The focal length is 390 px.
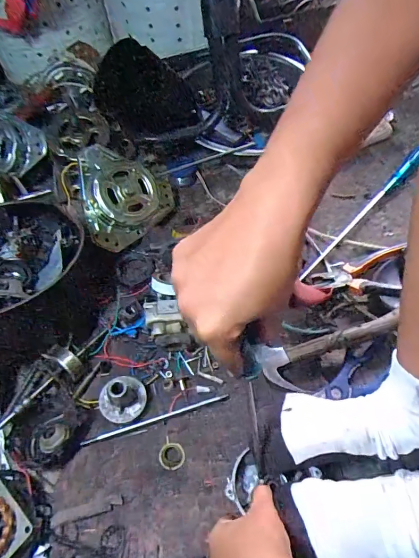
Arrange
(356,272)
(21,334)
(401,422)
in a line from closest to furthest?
(401,422) → (21,334) → (356,272)

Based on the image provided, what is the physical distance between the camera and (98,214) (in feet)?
1.99

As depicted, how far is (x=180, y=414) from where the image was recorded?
19.68 inches

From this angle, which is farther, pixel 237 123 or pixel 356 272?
pixel 237 123

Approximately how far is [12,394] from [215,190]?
47.3 centimetres

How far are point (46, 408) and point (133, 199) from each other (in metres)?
0.33

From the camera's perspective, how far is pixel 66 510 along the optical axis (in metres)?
0.44

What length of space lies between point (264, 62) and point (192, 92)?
14.7 cm

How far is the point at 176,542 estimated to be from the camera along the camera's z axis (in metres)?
0.42

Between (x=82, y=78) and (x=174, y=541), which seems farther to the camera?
(x=82, y=78)

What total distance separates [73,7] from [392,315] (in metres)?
0.77

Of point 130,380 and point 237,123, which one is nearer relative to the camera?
point 130,380

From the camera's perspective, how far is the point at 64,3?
71.5 centimetres

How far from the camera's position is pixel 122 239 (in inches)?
24.83

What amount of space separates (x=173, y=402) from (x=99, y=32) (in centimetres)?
70.5

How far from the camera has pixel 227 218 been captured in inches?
10.11

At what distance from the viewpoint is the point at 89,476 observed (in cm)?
46.1

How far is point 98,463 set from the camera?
1.535 feet

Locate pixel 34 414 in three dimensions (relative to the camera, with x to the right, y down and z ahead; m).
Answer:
(-0.225, 0.175, 0.507)

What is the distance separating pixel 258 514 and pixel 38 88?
2.516ft

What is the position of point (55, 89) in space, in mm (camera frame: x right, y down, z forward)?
(-282, -346, 718)

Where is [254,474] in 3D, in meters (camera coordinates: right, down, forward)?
(0.048, 0.210, 0.424)

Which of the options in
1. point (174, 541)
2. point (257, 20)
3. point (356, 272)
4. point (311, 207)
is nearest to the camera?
point (311, 207)
